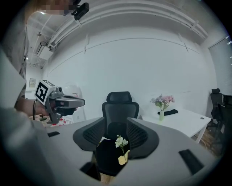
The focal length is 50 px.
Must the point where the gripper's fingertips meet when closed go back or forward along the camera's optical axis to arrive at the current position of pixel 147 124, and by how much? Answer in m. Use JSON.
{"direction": "back", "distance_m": 0.044}

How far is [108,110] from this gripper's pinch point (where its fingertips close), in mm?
702

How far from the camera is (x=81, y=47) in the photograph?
1.01 m

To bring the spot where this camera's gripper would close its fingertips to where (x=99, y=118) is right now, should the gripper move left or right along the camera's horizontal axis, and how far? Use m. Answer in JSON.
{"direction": "left", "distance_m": 0.022}

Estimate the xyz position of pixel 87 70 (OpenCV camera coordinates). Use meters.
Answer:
(-0.579, -0.424, 0.967)

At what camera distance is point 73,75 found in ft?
3.46

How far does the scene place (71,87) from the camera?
833mm

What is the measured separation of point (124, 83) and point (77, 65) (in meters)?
1.11

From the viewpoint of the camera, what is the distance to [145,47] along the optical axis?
0.74 m

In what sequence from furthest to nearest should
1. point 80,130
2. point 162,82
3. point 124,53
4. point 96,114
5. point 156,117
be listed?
point 96,114
point 124,53
point 162,82
point 156,117
point 80,130

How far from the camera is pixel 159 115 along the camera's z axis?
0.67 metres

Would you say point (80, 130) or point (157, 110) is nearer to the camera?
point (80, 130)

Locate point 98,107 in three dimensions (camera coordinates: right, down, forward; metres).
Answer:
(-0.307, 0.266, 0.924)

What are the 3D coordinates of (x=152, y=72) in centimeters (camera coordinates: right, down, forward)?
(56.7, -30.1, 73.6)

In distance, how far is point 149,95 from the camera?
2.478 feet

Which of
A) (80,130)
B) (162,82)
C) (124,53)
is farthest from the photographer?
(124,53)

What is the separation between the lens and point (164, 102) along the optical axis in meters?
0.50

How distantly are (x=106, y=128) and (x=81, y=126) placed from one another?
798 mm

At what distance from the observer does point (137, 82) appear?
78.8 centimetres

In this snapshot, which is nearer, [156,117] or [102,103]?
[156,117]

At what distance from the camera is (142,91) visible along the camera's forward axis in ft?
2.55

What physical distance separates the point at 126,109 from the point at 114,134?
15.45 inches

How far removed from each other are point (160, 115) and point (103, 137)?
2.890 ft

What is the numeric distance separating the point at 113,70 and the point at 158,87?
2.512 feet

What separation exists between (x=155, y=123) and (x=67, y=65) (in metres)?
2.17

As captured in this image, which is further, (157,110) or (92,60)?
(92,60)

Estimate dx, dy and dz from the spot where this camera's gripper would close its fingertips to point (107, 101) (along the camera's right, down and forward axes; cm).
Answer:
(-12.1, 7.2, 65.2)
